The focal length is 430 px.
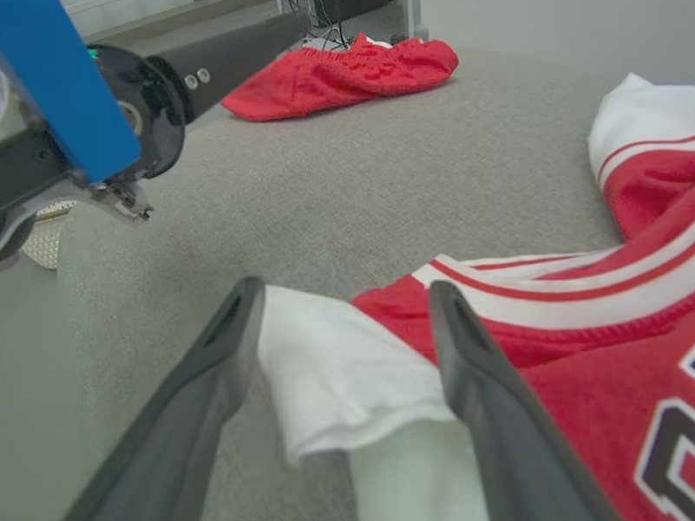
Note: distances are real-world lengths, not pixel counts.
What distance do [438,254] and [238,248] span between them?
114mm

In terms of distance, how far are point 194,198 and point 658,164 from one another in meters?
0.271

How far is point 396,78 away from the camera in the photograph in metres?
0.377

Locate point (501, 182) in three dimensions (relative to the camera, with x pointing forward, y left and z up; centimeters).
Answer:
(25.1, -9.1, 4.7)

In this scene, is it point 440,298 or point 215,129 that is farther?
point 215,129

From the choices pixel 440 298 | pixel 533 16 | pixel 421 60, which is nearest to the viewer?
pixel 440 298

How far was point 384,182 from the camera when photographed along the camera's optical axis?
0.267 metres

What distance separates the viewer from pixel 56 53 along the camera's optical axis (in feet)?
0.392

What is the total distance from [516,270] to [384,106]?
213mm

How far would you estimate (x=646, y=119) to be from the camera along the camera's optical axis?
0.224 m

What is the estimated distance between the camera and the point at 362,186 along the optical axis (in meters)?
0.267

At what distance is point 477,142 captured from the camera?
0.290m

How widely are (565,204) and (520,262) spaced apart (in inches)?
2.35

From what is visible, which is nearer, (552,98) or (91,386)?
(91,386)

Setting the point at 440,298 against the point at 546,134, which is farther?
the point at 546,134

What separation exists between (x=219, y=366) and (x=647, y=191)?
210mm

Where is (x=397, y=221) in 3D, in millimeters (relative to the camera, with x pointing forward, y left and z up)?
(237, -28, 22)

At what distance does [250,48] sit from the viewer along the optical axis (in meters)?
0.180

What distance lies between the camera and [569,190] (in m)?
0.238

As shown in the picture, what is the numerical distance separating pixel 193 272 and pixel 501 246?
0.168 meters

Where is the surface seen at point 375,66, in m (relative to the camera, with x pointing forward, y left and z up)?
(0.384, -0.025, 0.176)

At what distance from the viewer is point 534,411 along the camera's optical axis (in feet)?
0.225

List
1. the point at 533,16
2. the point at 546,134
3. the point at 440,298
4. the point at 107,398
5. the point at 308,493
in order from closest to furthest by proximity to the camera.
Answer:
the point at 440,298, the point at 308,493, the point at 107,398, the point at 546,134, the point at 533,16
